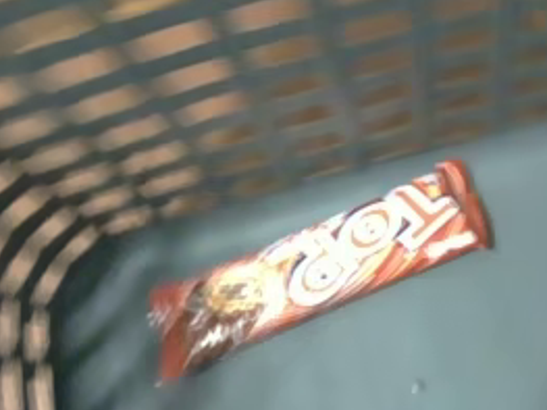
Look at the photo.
the spot at (15, 75) camera depth	0.260 meters
the spot at (146, 36) camera depth	0.253 meters
the spot at (69, 329) camera depth	0.369 meters
